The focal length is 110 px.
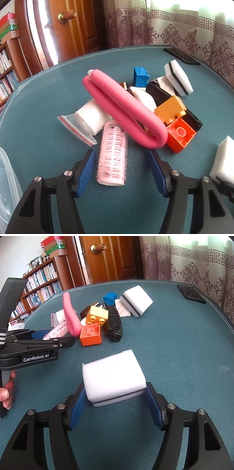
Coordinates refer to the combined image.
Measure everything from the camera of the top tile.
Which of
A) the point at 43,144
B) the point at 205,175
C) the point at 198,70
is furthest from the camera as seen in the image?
the point at 198,70

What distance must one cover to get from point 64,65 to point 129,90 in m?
0.312

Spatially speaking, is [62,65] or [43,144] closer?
[43,144]

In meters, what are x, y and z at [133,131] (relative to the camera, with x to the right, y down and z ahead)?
(0.016, 0.014, 0.107)

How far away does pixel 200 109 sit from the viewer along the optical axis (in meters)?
0.156

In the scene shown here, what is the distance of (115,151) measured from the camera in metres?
0.101

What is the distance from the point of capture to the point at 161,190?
0.210 feet

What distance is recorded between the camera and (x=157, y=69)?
252 mm

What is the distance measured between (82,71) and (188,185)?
31.6cm

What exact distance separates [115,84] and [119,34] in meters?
0.570

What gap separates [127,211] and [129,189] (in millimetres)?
25

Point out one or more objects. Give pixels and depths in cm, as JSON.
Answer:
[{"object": "yellow brick", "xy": [171, 106], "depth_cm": 11.2}, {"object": "striped sponge", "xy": [179, 79], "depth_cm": 15.5}, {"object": "orange brick", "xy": [179, 137], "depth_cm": 10.9}, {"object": "pink hair roller", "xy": [112, 155], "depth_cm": 9.8}, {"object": "blue brick", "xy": [141, 76], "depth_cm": 17.8}, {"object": "pink foam curler", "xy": [124, 109], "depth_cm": 10.0}]

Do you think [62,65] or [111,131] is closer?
[111,131]

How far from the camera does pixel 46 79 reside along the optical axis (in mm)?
286

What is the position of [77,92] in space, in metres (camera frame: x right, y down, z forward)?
(-0.079, -0.050, 0.210)

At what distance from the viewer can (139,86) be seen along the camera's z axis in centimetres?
19.4

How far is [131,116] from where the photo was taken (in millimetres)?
108

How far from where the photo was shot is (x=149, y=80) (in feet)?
0.715
